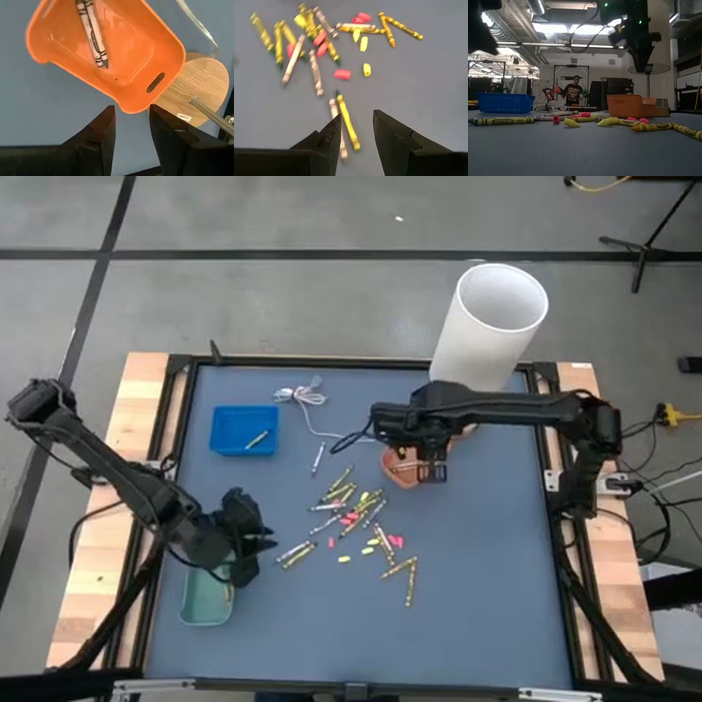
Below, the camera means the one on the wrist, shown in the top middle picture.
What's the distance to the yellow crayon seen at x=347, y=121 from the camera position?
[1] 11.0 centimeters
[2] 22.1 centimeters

2

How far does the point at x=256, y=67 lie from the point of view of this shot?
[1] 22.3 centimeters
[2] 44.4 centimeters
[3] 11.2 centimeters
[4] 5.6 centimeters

1

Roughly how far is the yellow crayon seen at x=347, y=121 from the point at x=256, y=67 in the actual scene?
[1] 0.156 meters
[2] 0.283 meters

1

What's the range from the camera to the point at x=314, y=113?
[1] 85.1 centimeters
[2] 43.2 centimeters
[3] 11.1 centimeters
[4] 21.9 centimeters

4

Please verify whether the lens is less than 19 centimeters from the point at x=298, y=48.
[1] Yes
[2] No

2

